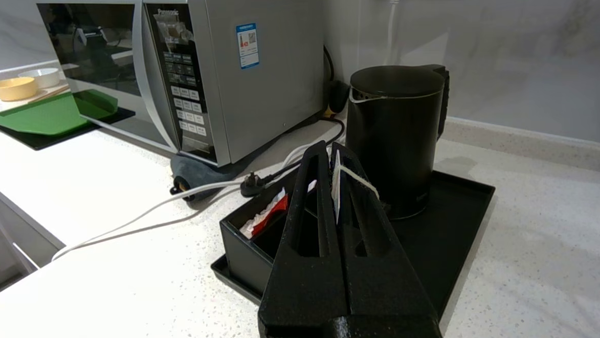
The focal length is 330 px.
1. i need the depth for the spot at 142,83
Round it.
53 cm
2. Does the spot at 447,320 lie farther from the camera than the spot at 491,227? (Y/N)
N
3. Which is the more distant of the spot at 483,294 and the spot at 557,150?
The spot at 557,150
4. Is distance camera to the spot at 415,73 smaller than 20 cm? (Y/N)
N
